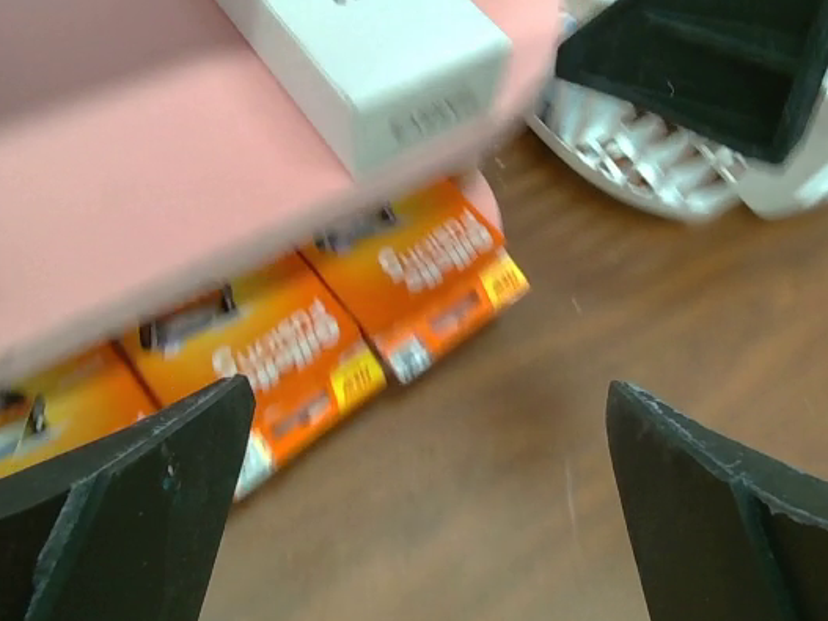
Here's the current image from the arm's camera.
Q1. Determine the left-right offset of the box near (382,52) from the fingertips.
A1. 1.4 centimeters to the left to line up with the box near (382,52).

Q2. What's the distance to the box near (382,52) from the camera position?
A2. That's 17.7 centimeters.

